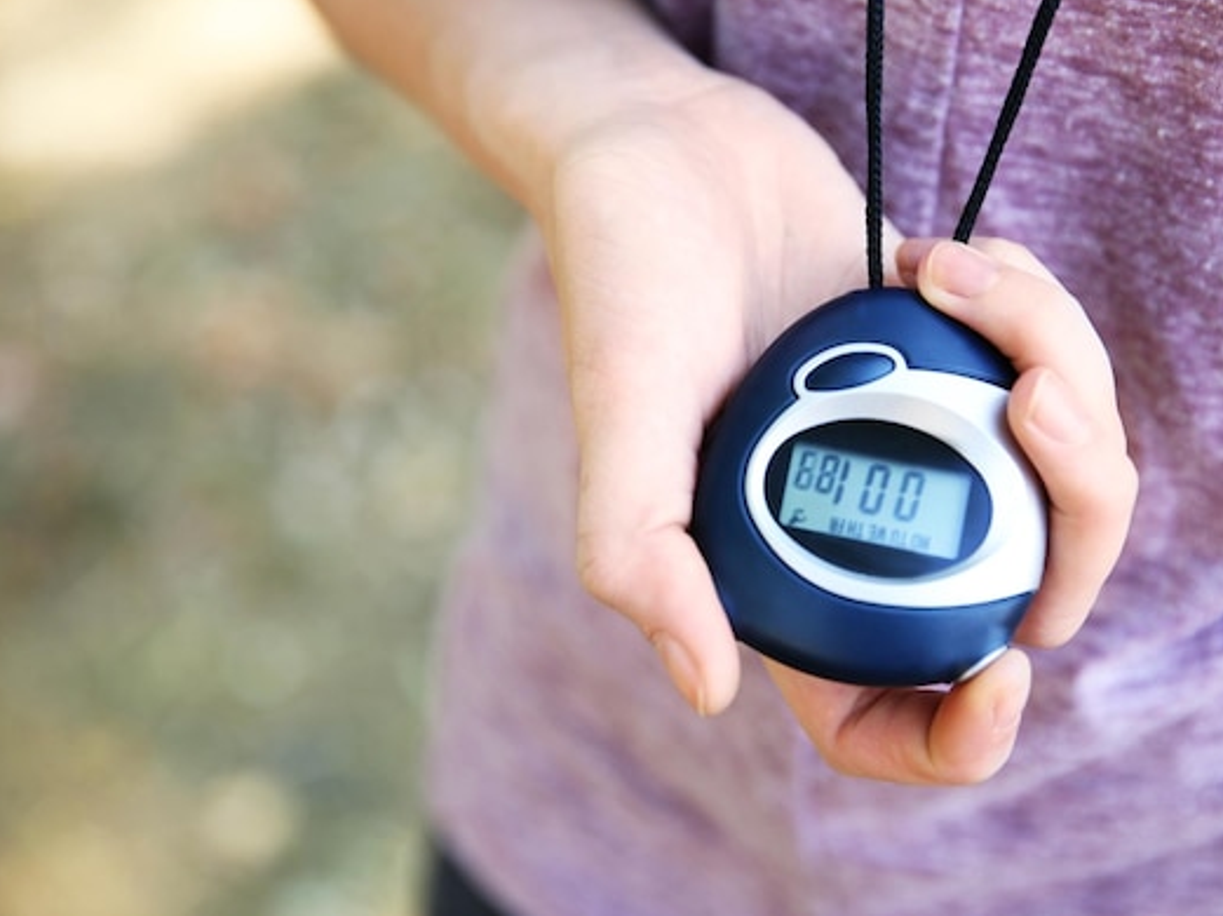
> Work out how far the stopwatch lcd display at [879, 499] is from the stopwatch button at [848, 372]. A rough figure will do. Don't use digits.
One inch.
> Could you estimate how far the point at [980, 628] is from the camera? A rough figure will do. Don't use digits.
Sixteen inches.
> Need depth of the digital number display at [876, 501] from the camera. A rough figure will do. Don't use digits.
Seventeen inches.
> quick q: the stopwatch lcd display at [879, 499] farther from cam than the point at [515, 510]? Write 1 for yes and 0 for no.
0
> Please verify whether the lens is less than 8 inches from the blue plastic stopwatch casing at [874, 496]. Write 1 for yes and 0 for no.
0
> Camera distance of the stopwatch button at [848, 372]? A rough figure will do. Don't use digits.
Sixteen inches.
